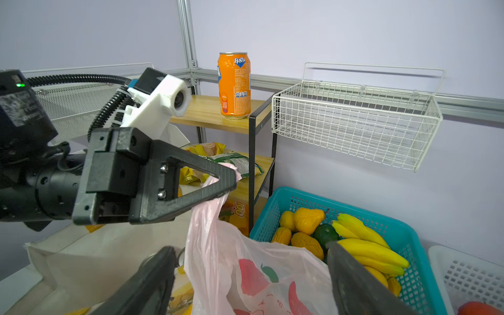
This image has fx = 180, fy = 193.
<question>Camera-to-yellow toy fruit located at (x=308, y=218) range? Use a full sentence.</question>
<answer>In this image, the depth of the yellow toy fruit located at (x=308, y=218) is roughly 488 millimeters.</answer>
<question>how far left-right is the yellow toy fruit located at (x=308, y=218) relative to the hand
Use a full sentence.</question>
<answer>The left/right gap between the gripper fingers and the yellow toy fruit located at (x=308, y=218) measures 170 millimeters to the right.</answer>
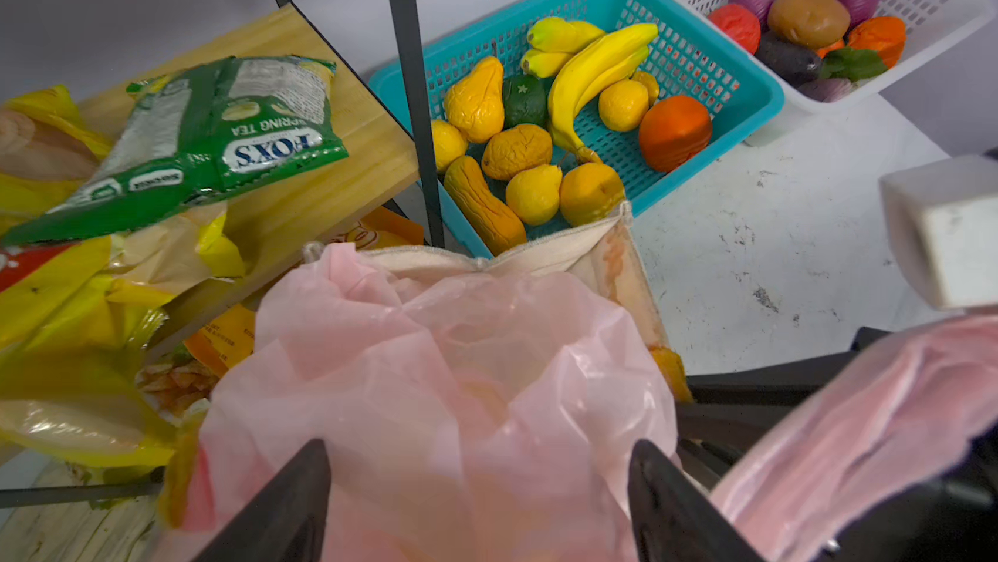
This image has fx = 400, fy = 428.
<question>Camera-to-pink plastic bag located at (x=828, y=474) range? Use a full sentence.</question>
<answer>In this image, the depth of the pink plastic bag located at (x=828, y=474) is roughly 110 millimeters.</answer>
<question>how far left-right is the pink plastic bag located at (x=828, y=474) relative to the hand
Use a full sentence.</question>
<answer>The left/right gap between the gripper fingers and the pink plastic bag located at (x=828, y=474) measures 97 millimeters to the right.</answer>
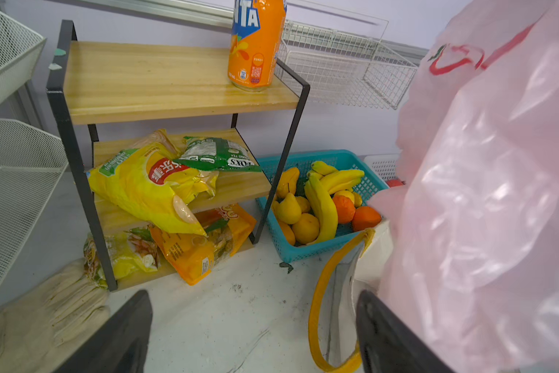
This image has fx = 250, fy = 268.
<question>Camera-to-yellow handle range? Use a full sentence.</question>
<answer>In this image, the depth of the yellow handle is roughly 289 millimeters.</answer>
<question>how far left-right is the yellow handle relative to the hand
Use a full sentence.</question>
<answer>The left/right gap between the gripper fingers and the yellow handle measures 114 millimeters to the right.</answer>
